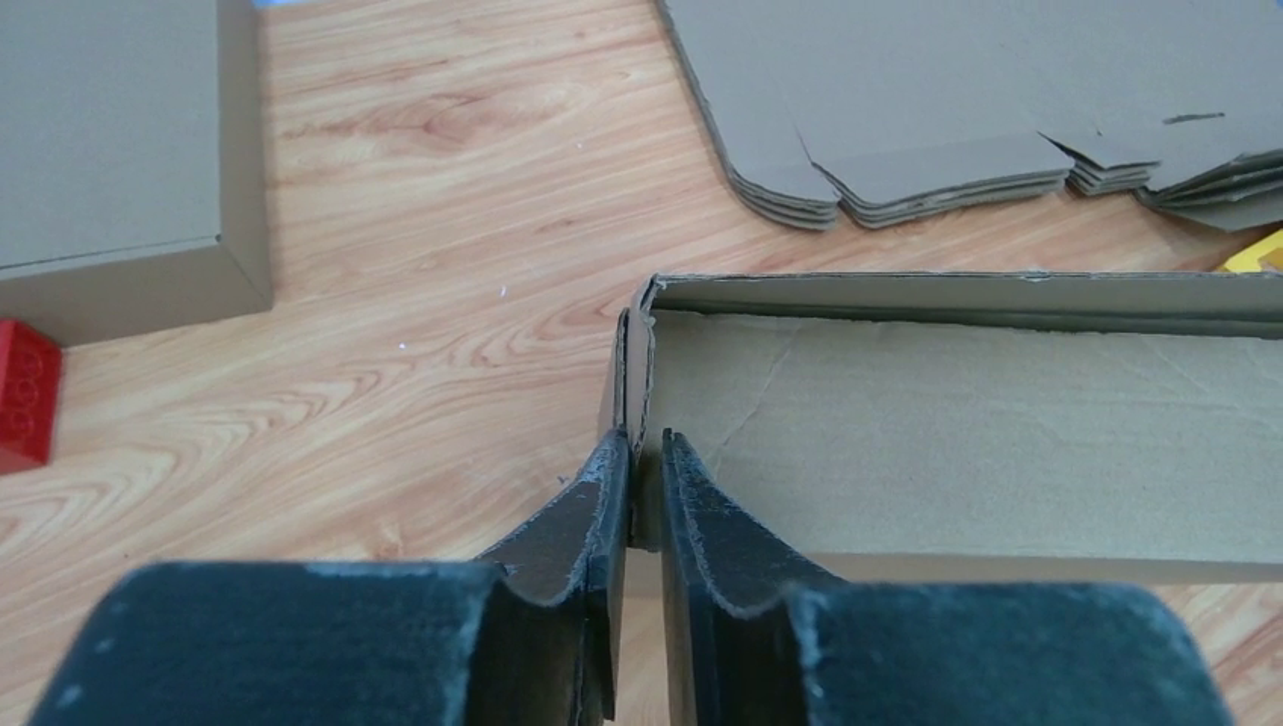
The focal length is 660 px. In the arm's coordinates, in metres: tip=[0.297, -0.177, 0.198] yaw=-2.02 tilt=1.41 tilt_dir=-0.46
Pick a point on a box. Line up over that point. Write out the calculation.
Box: pixel (130, 139)
Spot straight below the gripper: (615, 597)
Offset right in the picture ≈ -0.252 m
Offset up in the picture ≈ 0.200 m
Picture right, in the arm's axes = (cos(yaw), sin(yaw)) = (cos(-2.02), sin(-2.02)) = (-0.434, -0.901)
Picture up, in the arm's axes = (-sin(yaw), cos(yaw)) = (0.901, -0.434)
Move = offset right × picture right + offset up × picture up = -0.252 × (-0.434, -0.901) + 0.200 × (0.901, -0.434) = (0.290, 0.140) m
Target = tip + move = (0.297, -0.177) + (0.290, 0.140) = (0.587, -0.037) m
Length of the move = √(0.290² + 0.140²) = 0.322 m
Lined up to begin with (within 0.02 m)? 0.322 ≥ 0.02, so no
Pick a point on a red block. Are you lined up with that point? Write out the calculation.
Red block: pixel (29, 354)
Spot straight below the gripper: (615, 597)
Offset right in the picture ≈ -0.286 m
Offset up in the picture ≈ 0.100 m
Picture right, in the arm's axes = (cos(yaw), sin(yaw)) = (cos(-2.02), sin(-2.02)) = (-0.434, -0.901)
Picture up, in the arm's axes = (-sin(yaw), cos(yaw)) = (0.901, -0.434)
Move = offset right × picture right + offset up × picture up = -0.286 × (-0.434, -0.901) + 0.100 × (0.901, -0.434) = (0.214, 0.214) m
Target = tip + move = (0.297, -0.177) + (0.214, 0.214) = (0.511, 0.037) m
Length of the move = √(0.214² + 0.214²) = 0.303 m
Lined up (within 0.02 m)? 0.303 ≥ 0.02, so no
